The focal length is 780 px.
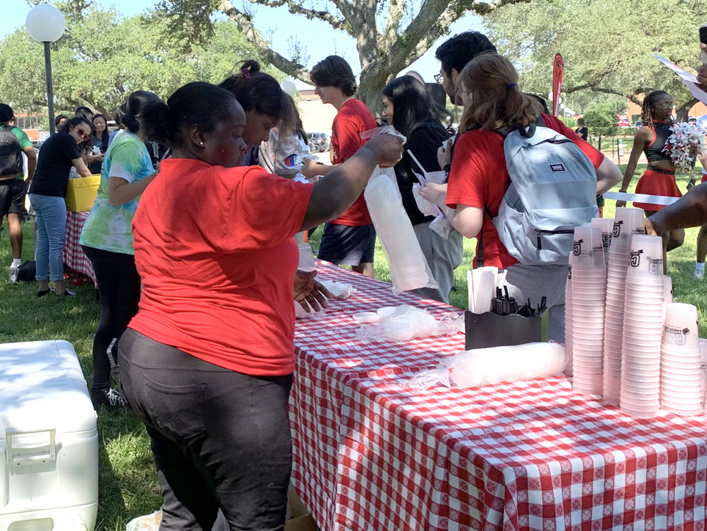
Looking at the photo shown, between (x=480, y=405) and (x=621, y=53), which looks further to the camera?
(x=621, y=53)

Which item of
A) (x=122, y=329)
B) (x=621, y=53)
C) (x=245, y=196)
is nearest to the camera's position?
(x=245, y=196)

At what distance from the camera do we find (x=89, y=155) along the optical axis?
845 centimetres

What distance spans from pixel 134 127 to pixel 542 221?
2290 millimetres

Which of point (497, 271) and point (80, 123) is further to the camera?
point (80, 123)

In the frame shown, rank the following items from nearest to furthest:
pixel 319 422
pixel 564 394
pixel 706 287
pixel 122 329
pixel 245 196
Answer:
pixel 245 196
pixel 564 394
pixel 319 422
pixel 122 329
pixel 706 287

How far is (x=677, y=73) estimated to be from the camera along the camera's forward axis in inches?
71.7

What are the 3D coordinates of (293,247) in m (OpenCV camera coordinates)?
(-0.16, -0.05, 2.03)

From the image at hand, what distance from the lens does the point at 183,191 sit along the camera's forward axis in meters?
1.84

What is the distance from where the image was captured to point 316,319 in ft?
10.1

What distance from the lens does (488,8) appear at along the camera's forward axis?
17586mm

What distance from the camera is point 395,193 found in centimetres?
301

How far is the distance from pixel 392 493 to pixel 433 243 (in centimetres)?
277

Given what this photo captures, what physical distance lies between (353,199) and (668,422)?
91cm

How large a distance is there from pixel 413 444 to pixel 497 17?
36848 mm

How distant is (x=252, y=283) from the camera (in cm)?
190

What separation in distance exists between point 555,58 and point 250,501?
481 cm

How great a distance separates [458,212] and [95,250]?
6.46ft

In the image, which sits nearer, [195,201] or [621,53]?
[195,201]

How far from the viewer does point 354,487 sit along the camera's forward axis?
218 centimetres

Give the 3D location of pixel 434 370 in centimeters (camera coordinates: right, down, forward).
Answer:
(23, 30, 221)

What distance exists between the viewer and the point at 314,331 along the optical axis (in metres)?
2.86

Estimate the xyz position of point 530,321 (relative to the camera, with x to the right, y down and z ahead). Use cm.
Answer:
(51, 16, 225)
